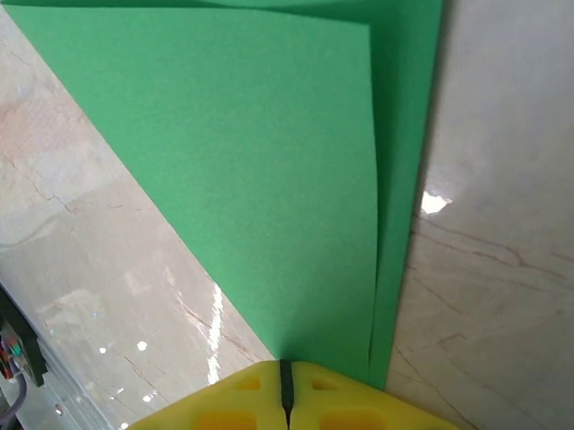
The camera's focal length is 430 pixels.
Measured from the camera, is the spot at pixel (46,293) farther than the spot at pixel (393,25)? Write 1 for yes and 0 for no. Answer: 1
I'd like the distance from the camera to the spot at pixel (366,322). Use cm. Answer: 7.1
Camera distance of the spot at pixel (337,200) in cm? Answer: 6.4
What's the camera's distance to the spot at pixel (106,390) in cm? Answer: 22.5
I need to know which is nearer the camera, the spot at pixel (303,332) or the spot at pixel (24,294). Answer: spot at pixel (303,332)
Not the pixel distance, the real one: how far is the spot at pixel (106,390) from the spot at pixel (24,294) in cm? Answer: 11.1
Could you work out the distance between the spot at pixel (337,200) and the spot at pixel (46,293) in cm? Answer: 22.8
